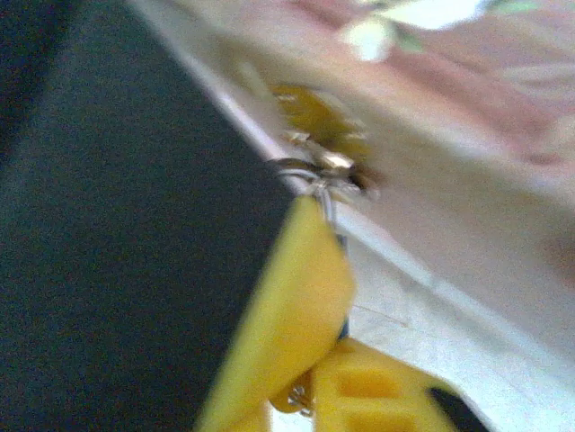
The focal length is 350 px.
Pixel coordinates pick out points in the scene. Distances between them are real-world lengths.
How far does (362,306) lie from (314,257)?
12.9 centimetres

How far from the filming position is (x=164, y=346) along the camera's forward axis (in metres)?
0.04

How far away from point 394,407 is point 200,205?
47 mm

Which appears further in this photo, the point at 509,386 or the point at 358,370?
the point at 509,386

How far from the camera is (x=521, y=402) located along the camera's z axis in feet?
0.51

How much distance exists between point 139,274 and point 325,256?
27 mm

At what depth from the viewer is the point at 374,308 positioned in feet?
0.56

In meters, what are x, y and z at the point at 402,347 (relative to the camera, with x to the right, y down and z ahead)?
(0.056, 0.062, 0.166)

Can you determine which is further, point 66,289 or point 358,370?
point 358,370

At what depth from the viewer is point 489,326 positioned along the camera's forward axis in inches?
6.34

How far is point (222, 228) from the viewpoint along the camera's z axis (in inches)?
1.75

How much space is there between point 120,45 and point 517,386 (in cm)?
19.5

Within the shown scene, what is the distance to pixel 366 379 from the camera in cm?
7.2

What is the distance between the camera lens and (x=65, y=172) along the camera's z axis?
3.5 centimetres

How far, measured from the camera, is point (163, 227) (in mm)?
40

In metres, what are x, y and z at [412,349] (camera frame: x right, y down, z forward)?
(0.061, 0.062, 0.165)

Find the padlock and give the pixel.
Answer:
[331, 165]

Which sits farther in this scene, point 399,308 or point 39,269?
point 399,308
